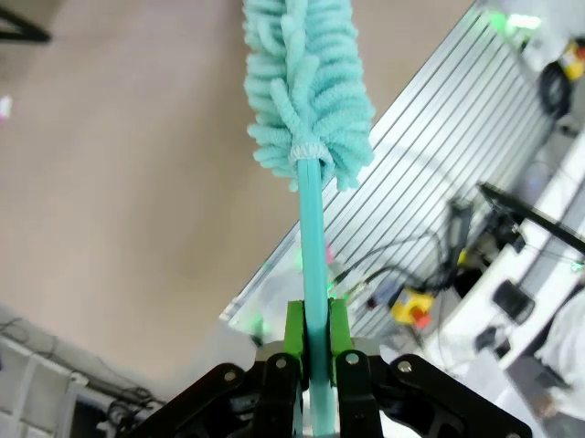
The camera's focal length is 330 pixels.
Prompt: How far apart, point to point, are the surface at (284, 211) and the surface at (242, 151)? In cm, please. Just the number.
Response: 9.8

Prompt: Which has the larger depth value, the surface at (381, 209) or the surface at (242, 151)?
Response: surface at (381, 209)

Prompt: Tell me if the surface at (358, 349) is farther away than the surface at (284, 211).
Response: No

